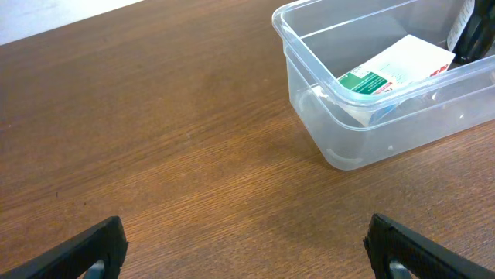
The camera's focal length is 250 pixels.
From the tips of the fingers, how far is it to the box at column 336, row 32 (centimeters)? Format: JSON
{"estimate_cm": 22}
